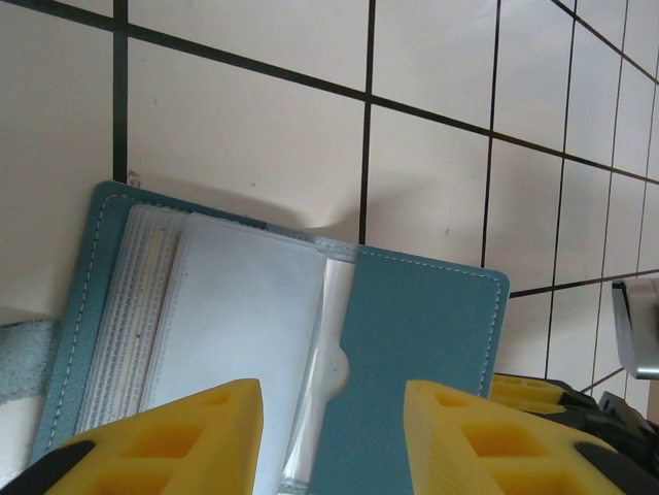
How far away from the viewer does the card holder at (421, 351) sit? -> around 5.8 in
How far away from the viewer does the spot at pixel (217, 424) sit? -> around 2.8 in
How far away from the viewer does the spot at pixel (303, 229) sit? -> around 6.5 in
